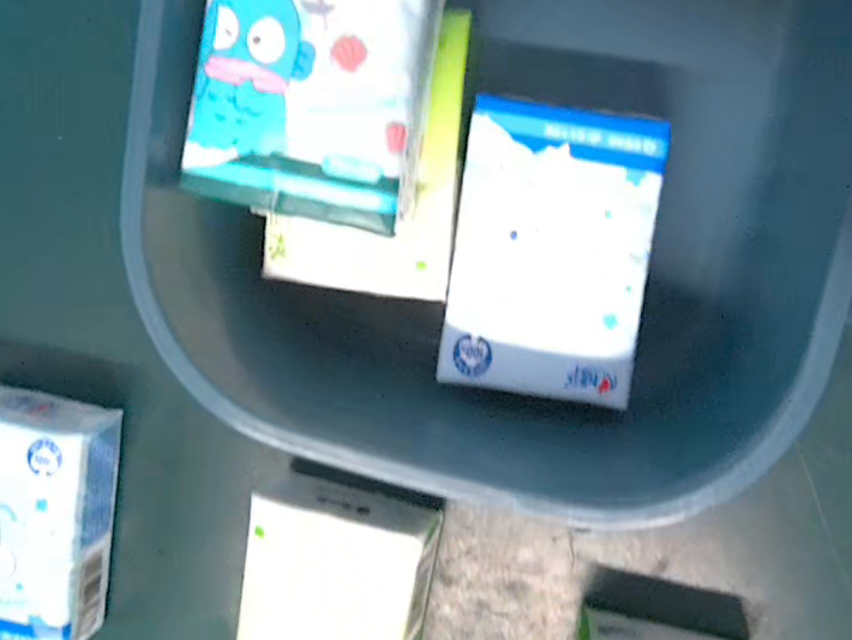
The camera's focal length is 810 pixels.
the white-and-blue pack at (555, 250) depth (from camera): 218mm
width (the white-and-blue pack at (555, 250)): 53mm
the teal cartoon pack at (311, 51) range from camera: 190mm
